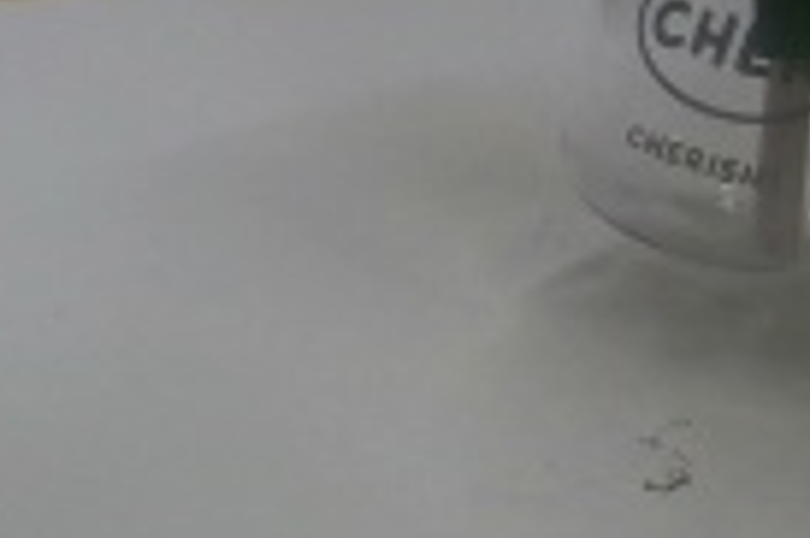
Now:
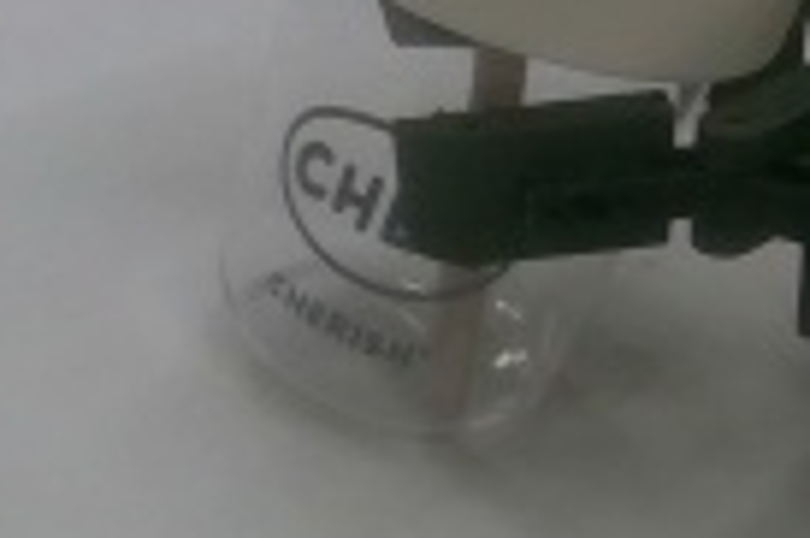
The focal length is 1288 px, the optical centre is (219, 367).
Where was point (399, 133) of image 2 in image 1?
moved
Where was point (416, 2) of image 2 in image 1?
moved
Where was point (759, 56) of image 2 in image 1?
moved
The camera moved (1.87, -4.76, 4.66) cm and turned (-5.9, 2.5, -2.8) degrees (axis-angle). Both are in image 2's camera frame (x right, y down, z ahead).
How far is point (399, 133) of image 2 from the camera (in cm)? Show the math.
Same point in image 1: it moved, so can't triangulate
Estimated depth ~ 19.5 cm
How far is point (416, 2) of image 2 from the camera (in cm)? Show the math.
Same point in image 1: it moved, so can't triangulate
Estimated depth ~ 18.1 cm
